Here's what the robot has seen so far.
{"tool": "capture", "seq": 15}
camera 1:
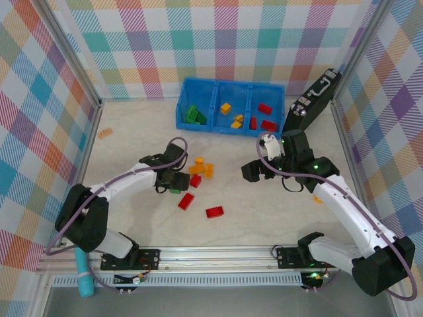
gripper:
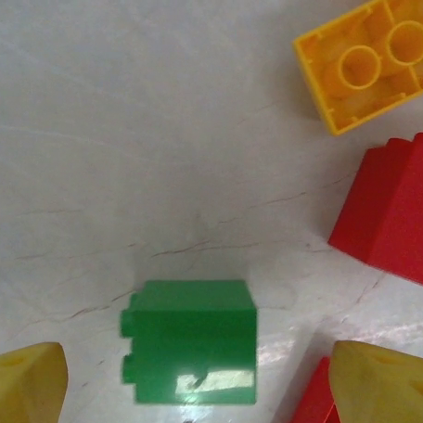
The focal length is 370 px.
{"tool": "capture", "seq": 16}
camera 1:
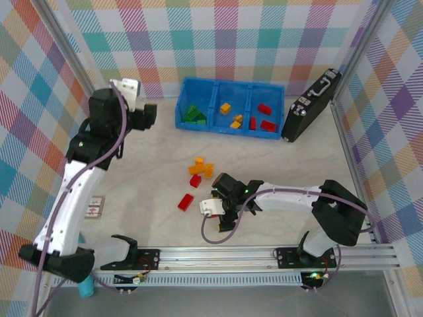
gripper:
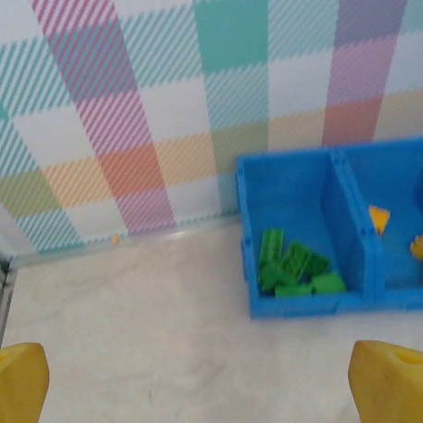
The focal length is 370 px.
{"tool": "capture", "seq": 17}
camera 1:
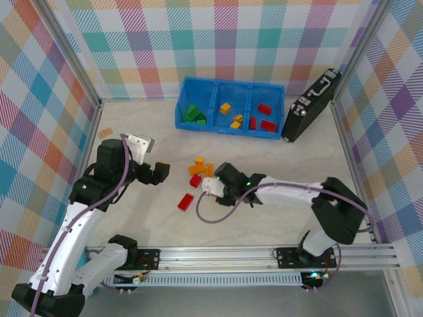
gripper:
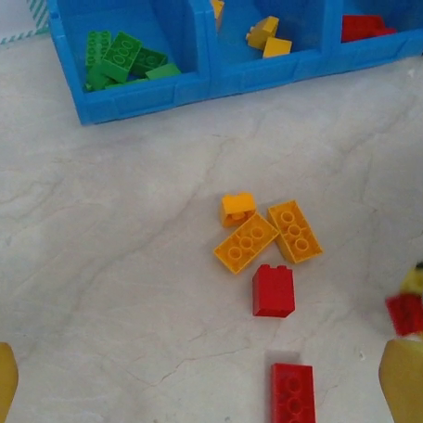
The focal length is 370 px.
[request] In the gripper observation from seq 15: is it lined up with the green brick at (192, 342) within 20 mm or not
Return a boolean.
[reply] true
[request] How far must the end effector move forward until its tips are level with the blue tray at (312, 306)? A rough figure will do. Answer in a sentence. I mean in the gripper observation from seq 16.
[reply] Counting only the direction the gripper points, the blue tray at (312, 306) is ahead of the jaw tips by 299 mm.
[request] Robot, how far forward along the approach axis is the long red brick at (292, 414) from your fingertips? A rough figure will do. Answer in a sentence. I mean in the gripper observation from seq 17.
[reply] Along where the gripper points, the separation between its tips and the long red brick at (292, 414) is 125 mm.
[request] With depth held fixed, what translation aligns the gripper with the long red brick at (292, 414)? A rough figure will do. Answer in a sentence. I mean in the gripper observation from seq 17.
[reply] To aim the arm at the long red brick at (292, 414), jog it 79 mm to the right and 193 mm down.
